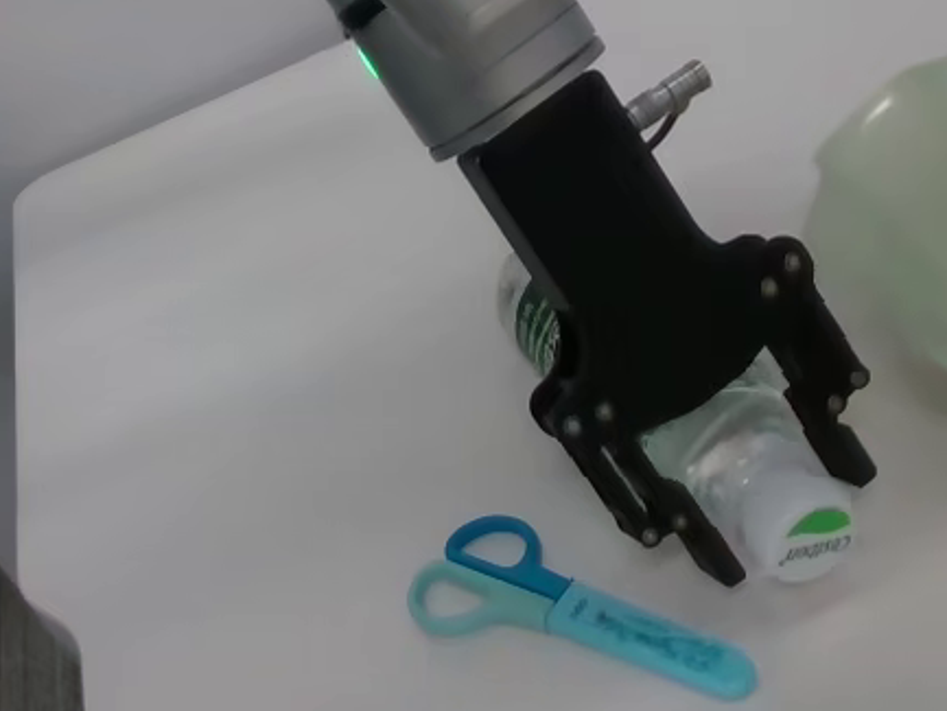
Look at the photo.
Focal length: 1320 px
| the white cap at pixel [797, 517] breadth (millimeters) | 32 |
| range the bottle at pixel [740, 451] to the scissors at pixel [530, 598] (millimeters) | 87 |
